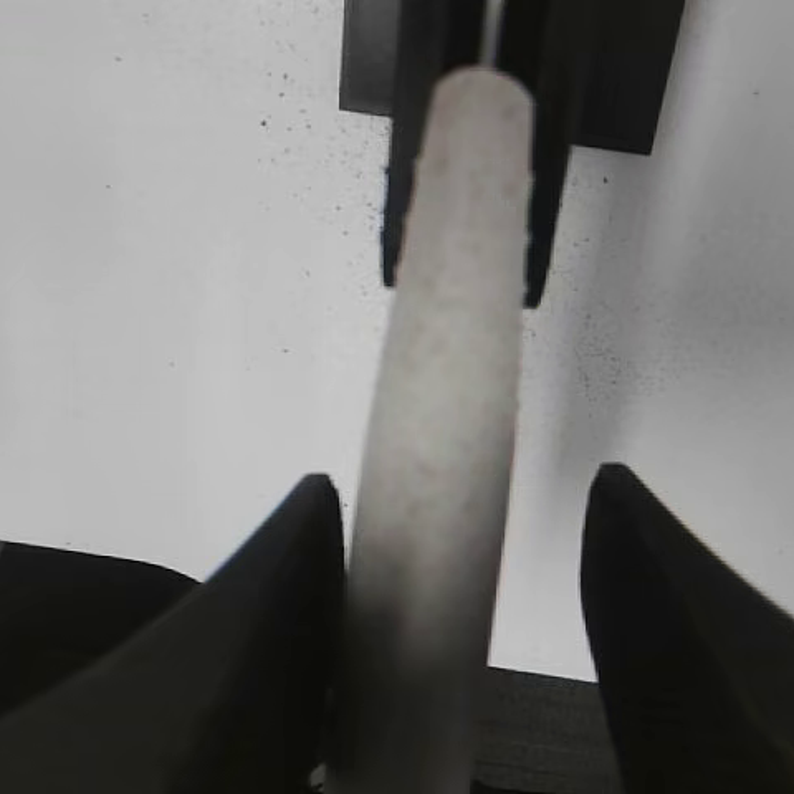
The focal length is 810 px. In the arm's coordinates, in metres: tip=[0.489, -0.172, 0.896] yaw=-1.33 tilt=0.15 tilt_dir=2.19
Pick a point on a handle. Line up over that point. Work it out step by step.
Handle: at (445, 381)
Going straight down, the gripper lands at: (465, 536)
Gap right in the picture ~ 0.002 m
Gap up in the picture ~ 0.043 m
Picture right, in the arm's axes = (cos(yaw), sin(yaw)) = (cos(-1.33), sin(-1.33)) = (0.238, -0.971)
Picture up, in the arm's axes = (-sin(yaw), cos(yaw)) = (0.971, 0.238)
Move = gap right * picture right + gap up * picture up = 0.002 * (0.238, -0.971) + 0.043 * (0.971, 0.238) = (0.042, 0.008) m
New position = tip + move = (0.489, -0.172) + (0.042, 0.008) = (0.531, -0.164) m
Distance to move = sqrt(0.042**2 + 0.008**2) = 0.043 m
Lined up before the move (within 0.02 m)? 0.043 >= 0.02, so no
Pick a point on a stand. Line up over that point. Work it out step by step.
Stand: at (602, 68)
Going straight down, the gripper lands at: (465, 536)
Gap right in the picture ~ 0.019 m
Gap up in the picture ~ 0.052 m
Picture right, in the arm's axes = (cos(yaw), sin(yaw)) = (cos(-1.33), sin(-1.33)) = (0.238, -0.971)
Picture up, in the arm's axes = (-sin(yaw), cos(yaw)) = (0.971, 0.238)
Move = gap right * picture right + gap up * picture up = 0.019 * (0.238, -0.971) + 0.052 * (0.971, 0.238) = (0.055, -0.006) m
New position = tip + move = (0.489, -0.172) + (0.055, -0.006) = (0.544, -0.178) m
Distance to move = sqrt(0.055**2 + (-0.006)**2) = 0.055 m
Lined up before the move (within 0.02 m)? 0.055 >= 0.02, so no
